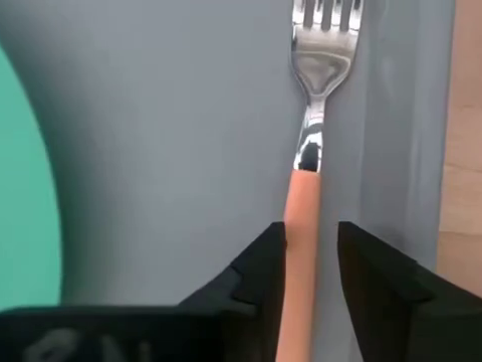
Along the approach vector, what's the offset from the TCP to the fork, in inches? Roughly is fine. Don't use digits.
one inch
